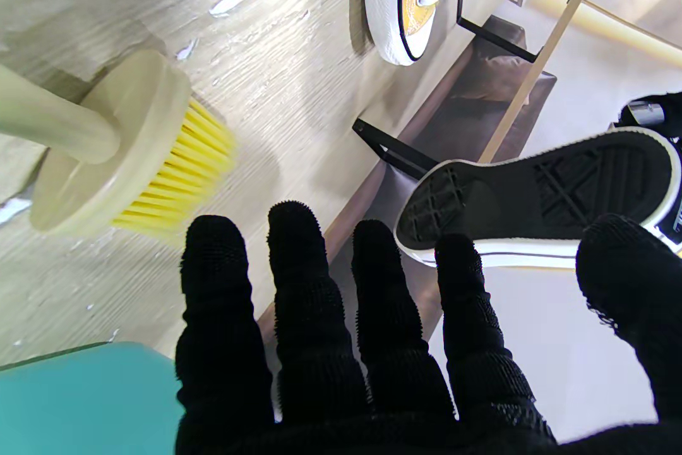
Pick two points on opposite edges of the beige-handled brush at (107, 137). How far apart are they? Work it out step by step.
Actual span ≈ 6.3 cm
Edge pixels: (107, 74), (107, 225)
Span in pixels = 225 − 74 = 151 px
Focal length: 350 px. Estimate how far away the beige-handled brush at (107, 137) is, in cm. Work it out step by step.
Depth = focal length × actual span / span in pixels = 350 × 6.3 / 151 = 14.6 cm
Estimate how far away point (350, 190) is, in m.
0.56
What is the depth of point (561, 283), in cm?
55.5
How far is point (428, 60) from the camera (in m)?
0.57
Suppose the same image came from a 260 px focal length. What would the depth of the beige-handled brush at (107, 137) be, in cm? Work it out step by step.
Depth = focal length × actual span / span in pixels = 260 × 6.3 / 151 = 10.8 cm
